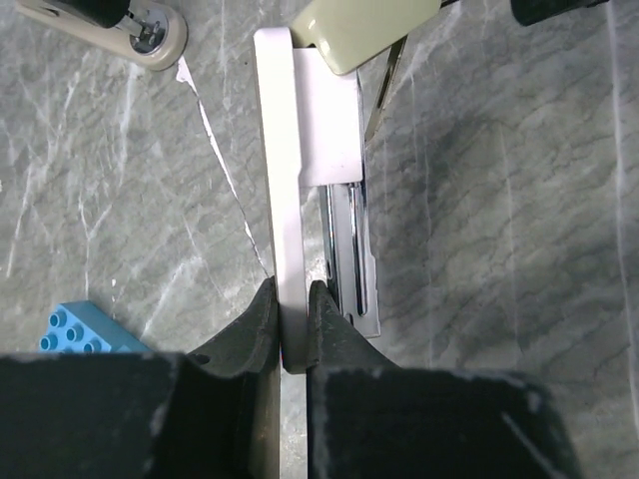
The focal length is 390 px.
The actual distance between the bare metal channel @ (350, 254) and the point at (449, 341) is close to 3 inches.
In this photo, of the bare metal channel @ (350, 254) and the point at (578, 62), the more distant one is the point at (578, 62).
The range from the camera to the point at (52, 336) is 9 inches.
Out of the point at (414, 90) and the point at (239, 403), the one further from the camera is the point at (414, 90).
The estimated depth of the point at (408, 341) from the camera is 7 inches.
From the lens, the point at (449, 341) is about 7 inches away.
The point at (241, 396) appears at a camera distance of 2 inches.
